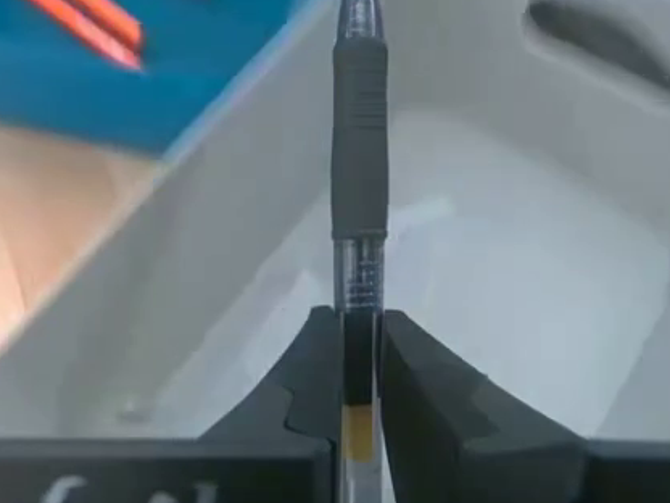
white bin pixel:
517,279
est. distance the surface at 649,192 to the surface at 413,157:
9 centimeters
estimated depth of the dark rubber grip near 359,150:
9 centimeters
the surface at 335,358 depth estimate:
8 centimeters
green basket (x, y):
Not in view
